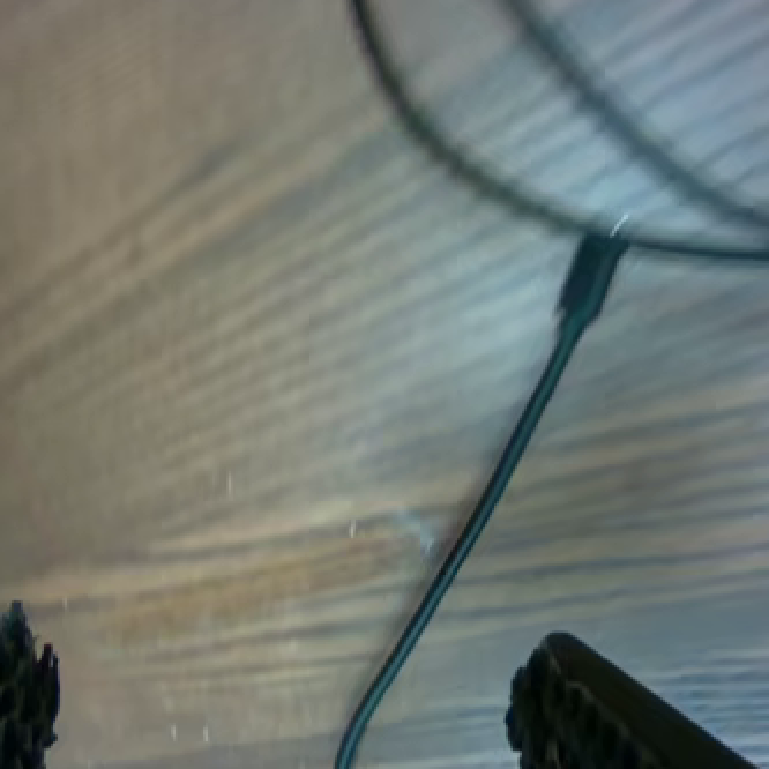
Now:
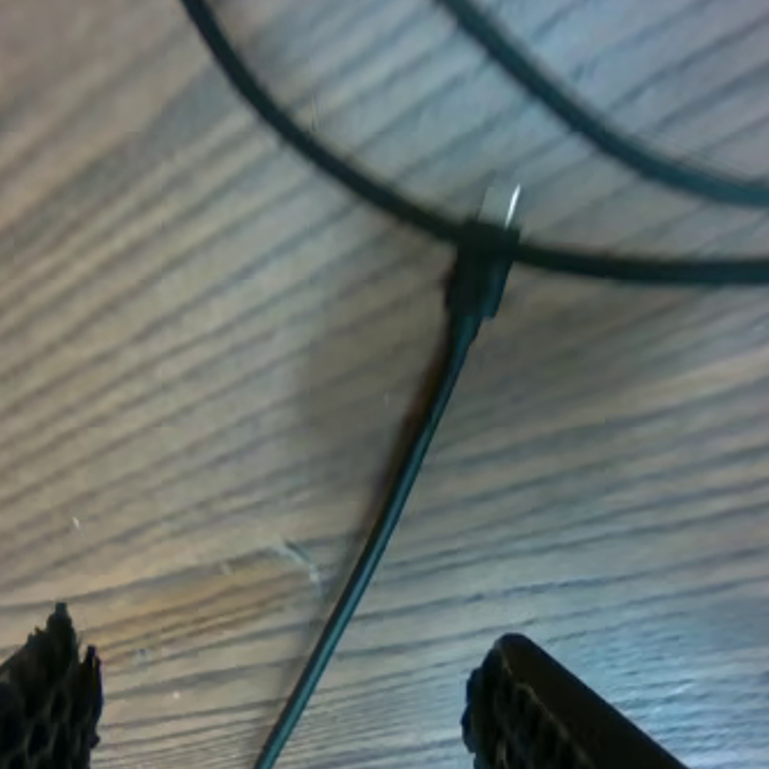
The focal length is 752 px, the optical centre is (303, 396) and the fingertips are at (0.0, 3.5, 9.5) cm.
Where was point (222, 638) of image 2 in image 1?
[341, 592]
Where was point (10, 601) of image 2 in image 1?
[162, 549]
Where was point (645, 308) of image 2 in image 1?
[726, 320]
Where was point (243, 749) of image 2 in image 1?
[346, 700]
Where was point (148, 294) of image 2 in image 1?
[315, 296]
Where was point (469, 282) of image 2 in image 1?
[580, 282]
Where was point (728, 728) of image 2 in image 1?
out of view
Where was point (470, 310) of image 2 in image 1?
[579, 305]
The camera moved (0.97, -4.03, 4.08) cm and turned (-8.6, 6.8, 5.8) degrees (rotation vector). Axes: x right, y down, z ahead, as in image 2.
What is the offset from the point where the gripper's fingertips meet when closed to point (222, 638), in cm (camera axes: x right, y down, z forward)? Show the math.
Same point in image 1: (341, 592)
Lens distortion: small
Without the rotation = (341, 592) rotated by (8.6, -6.8, -5.8) degrees = (265, 475)
Parallax in y = 475 - 638 = -163 px
Pixels from centre = 475 - 396 = 79 px
Depth = (focal length × move down - pixels from centre × move ahead) / parallax = (752 × (-4.03) - 79 × 4.08) / (-163) = (-3030.56 - 322.32) / (-163) = -3352.88 / (-163) = 20.6 cm
Right of the camera = (x - centre x) × depth / focal length = (222 - 303) × 20.6 / 752 = -2.2 cm
Down from the camera = (y - centre y) × depth / focal length = (638 - 396) × 20.6 / 752 = 6.6 cm
From the fingertips = (right, down, depth) - fingertips = (-2.2, 6.6, 20.6) - (0.0, 3.5, 9.5) = (-2.2, 3.1, 11.1) cm
Is that point where the fingertips would close? no
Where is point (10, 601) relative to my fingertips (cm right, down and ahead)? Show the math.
Same point in image 1: (162, 549)
Lens distortion: small
Without the rotation = (162, 549) rotated by (8.6, -6.8, -5.8) degrees = (82, 455)
Parallax in y = 455 - 601 = -146 px
Pixels from centre = 455 - 396 = 59 px
Depth = (focal length × move down - pixels from centre × move ahead) / parallax = (752 × (-4.03) - 59 × 4.08) / (-146) = (-3030.56 - 240.72) / (-146) = -3271.28 / (-146) = 22.4 cm
Right of the camera = (x - centre x) × depth / focal length = (10 - 303) × 22.4 / 752 = -8.7 cm
Down from the camera = (y - centre y) × depth / focal length = (601 - 396) × 22.4 / 752 = 6.1 cm
From the fingertips = (right, down, depth) - fingertips = (-8.7, 6.1, 22.4) - (0.0, 3.5, 9.5) = (-8.7, 2.6, 12.9) cm
Is that point where the fingertips would close? no
